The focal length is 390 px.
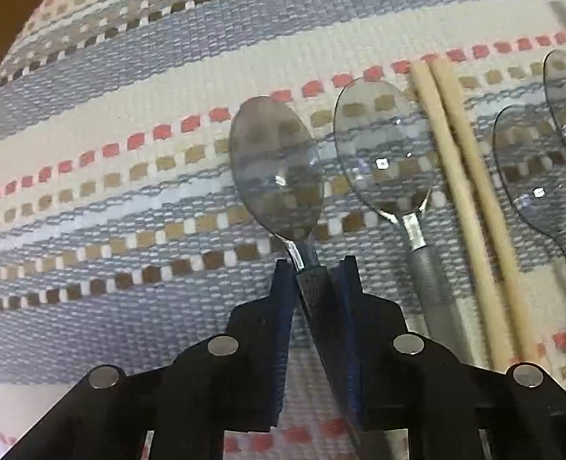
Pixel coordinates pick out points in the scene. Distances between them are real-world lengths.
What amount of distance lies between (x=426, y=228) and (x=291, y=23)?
0.105 metres

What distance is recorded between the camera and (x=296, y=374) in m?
0.127

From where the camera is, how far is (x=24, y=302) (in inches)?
5.72

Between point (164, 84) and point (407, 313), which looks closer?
point (407, 313)

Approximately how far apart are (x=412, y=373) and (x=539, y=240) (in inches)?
3.58

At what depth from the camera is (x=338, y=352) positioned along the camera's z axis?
0.388 ft

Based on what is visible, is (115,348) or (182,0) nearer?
(115,348)

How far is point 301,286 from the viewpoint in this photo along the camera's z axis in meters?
0.126

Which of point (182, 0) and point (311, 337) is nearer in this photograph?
point (311, 337)

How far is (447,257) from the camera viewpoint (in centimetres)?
12.7

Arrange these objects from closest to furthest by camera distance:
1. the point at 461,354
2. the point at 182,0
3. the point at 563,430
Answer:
the point at 563,430 < the point at 461,354 < the point at 182,0

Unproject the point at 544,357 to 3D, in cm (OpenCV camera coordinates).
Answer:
(9.4, 5.1, 11.4)

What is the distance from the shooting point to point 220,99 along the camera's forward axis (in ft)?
0.491

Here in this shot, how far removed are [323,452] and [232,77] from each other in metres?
0.149

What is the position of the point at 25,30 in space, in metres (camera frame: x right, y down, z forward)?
(-0.168, -0.117, 0.181)

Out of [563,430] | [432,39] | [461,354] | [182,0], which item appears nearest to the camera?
[563,430]

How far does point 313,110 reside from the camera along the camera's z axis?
0.470ft

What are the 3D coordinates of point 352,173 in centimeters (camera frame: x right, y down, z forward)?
(2.5, -2.0, 13.7)

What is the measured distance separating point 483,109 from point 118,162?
152mm

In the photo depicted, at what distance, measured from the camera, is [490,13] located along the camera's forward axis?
0.464 feet

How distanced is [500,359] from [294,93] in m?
0.128

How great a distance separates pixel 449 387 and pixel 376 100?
112 millimetres

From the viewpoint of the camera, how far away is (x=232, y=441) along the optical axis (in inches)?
4.90
